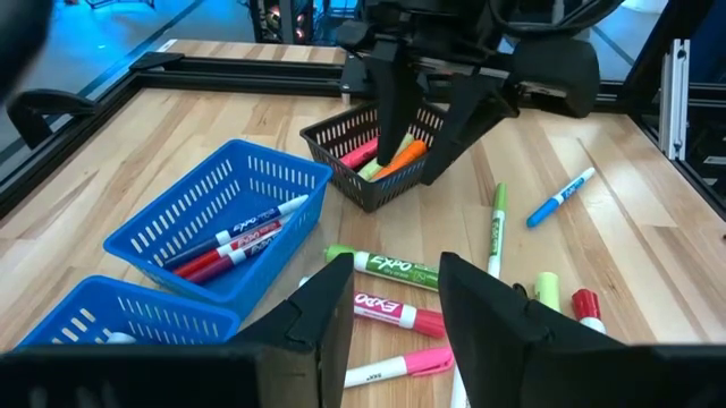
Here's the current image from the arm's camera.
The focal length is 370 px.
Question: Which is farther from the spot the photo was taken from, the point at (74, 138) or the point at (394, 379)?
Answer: point at (74, 138)

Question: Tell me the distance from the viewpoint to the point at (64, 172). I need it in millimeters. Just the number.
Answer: 401

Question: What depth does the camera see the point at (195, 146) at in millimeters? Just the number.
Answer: 445

